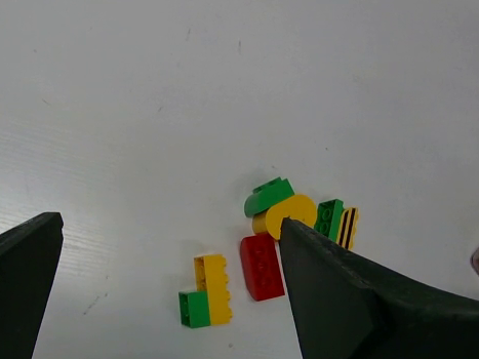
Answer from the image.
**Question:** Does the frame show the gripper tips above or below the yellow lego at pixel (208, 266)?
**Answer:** The gripper tips appear above the yellow lego at pixel (208, 266) in the frame.

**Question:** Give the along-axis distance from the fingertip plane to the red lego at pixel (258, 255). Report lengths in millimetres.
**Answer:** 115 millimetres more.

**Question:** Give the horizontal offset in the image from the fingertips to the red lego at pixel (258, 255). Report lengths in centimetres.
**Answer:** For the red lego at pixel (258, 255): 7.9 centimetres right.

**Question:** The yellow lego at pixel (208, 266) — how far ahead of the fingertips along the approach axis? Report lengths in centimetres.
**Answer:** Looks like 9.5 centimetres.

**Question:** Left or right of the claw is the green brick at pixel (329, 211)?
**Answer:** Right, judging by the image.

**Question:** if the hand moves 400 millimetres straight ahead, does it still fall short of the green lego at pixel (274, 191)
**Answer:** no

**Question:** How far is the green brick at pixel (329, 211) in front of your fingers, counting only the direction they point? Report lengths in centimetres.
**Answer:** I'd say 17.3 centimetres.

